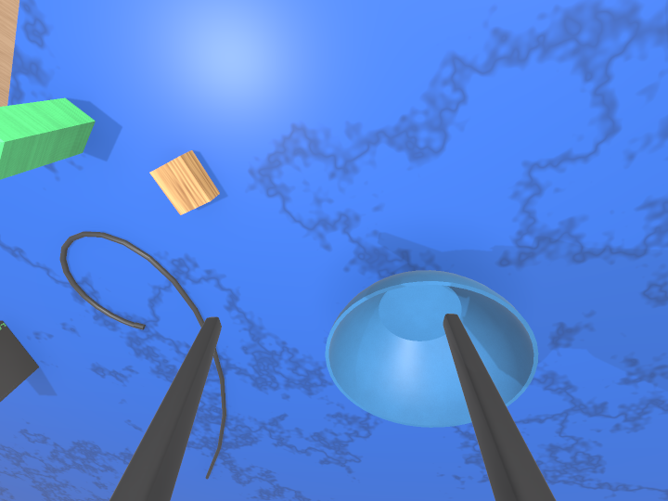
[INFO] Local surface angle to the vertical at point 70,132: 0 degrees
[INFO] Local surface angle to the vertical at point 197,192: 89 degrees
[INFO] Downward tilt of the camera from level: 59 degrees
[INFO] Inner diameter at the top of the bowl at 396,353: 126 mm
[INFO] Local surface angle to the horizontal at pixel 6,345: 90 degrees
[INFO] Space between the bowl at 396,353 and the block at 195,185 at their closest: 113 mm
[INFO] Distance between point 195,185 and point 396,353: 198 mm
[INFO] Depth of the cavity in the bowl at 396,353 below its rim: 52 mm
